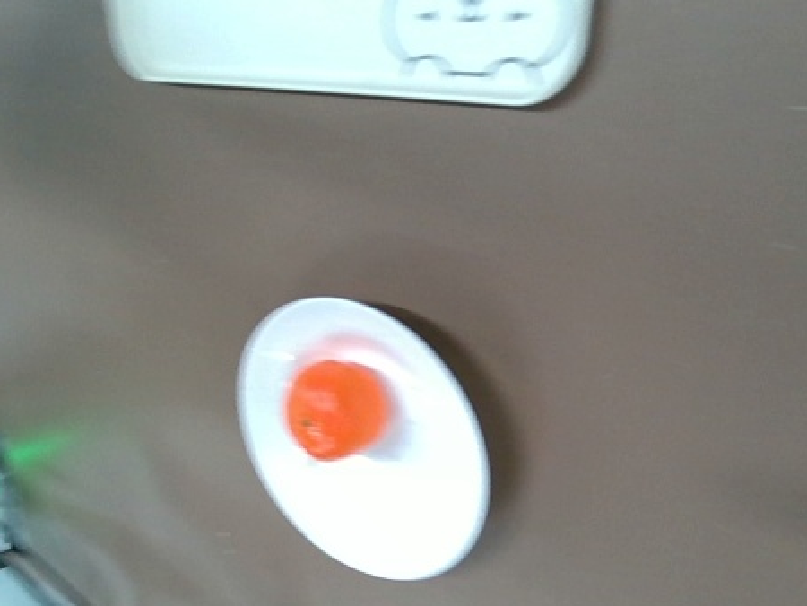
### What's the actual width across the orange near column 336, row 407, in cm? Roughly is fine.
Probably around 8 cm.

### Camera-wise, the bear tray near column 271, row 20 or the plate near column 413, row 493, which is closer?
The bear tray, by the look of it.

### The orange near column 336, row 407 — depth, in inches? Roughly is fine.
The orange near column 336, row 407 sits about 19 in away.

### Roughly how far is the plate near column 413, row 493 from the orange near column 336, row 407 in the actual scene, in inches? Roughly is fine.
~4 in

